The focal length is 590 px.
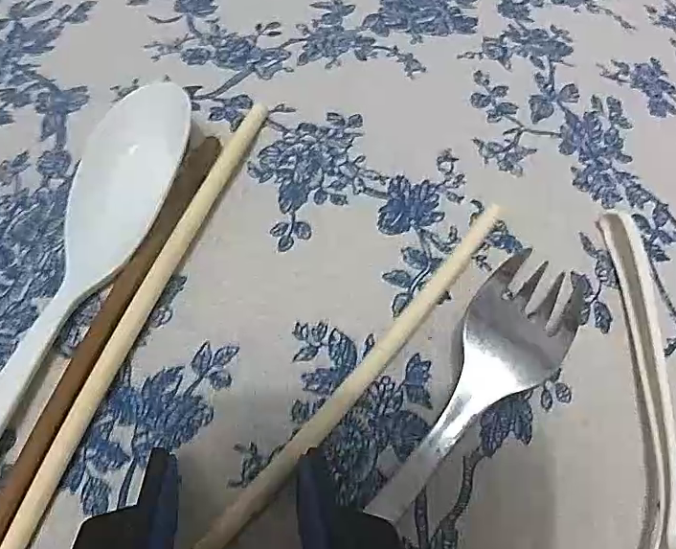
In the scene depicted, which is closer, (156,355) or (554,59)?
(156,355)

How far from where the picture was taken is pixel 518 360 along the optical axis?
0.143 metres

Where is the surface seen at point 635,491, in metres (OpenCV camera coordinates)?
(0.081, 0.054, 0.135)

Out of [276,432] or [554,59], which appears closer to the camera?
[276,432]

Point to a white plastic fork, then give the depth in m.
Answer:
[656,435], 0.144 m

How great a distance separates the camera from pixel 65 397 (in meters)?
0.125

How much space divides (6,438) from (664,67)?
31.9 cm

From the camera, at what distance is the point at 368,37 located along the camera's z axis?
8.83 inches

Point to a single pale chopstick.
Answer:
(370, 365)

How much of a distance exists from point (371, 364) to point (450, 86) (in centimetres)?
12.0

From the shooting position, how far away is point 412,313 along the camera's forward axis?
15.4 centimetres

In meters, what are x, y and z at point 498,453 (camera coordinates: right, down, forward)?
(0.040, 0.043, 0.136)

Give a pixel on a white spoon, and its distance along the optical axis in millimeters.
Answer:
(67, 292), 140 millimeters

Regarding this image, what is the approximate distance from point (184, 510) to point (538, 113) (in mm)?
184

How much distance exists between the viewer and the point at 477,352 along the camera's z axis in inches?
5.70

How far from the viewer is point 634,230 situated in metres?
0.183

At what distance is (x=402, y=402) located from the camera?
14.0 cm

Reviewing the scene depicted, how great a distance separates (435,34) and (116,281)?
0.551 feet

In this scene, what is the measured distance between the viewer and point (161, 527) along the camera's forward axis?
0.302 feet

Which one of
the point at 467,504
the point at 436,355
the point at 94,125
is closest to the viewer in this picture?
the point at 467,504

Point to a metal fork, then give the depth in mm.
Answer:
(498,339), 146 mm
